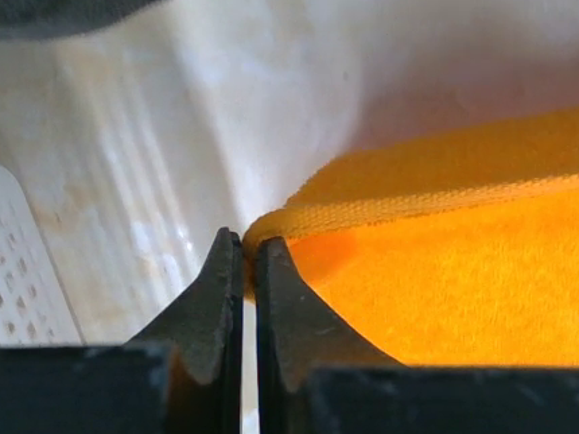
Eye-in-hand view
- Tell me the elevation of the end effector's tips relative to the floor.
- 8.2 cm
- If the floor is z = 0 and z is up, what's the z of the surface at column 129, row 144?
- 0.0 cm
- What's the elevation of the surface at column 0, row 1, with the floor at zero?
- 8.3 cm
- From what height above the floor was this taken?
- 21.7 cm
